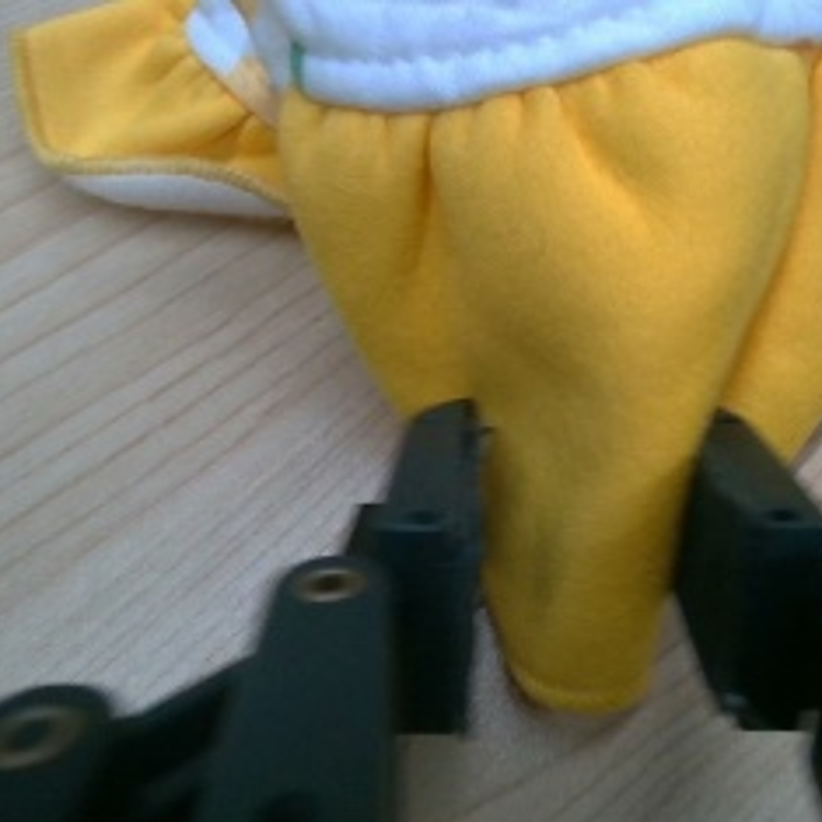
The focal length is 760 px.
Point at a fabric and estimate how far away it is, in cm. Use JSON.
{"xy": [620, 239], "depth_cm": 7.6}
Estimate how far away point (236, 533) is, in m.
0.112
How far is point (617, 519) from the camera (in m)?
0.081
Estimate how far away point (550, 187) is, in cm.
7.6
